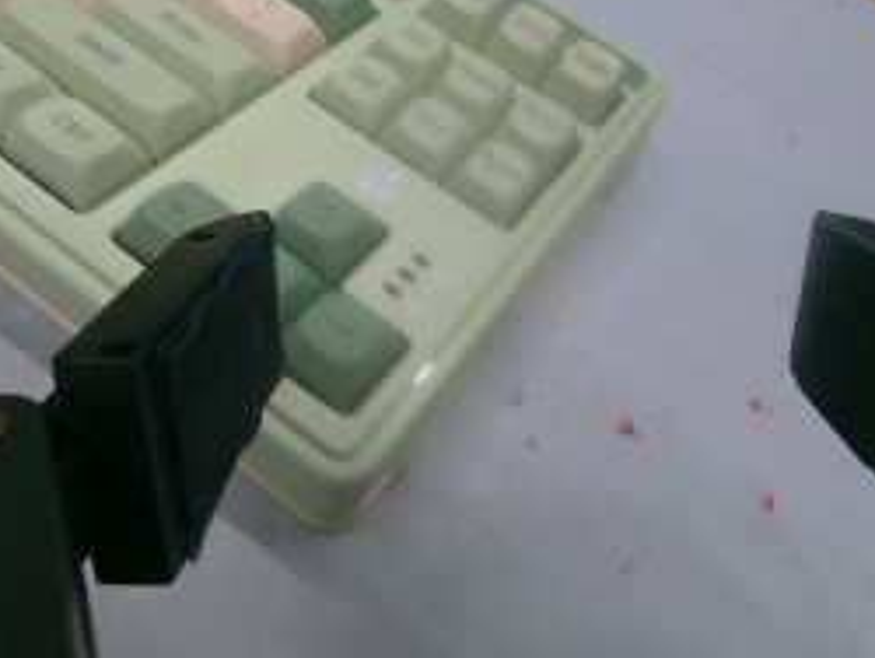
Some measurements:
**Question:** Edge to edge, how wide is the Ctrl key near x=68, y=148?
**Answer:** 0.9 in

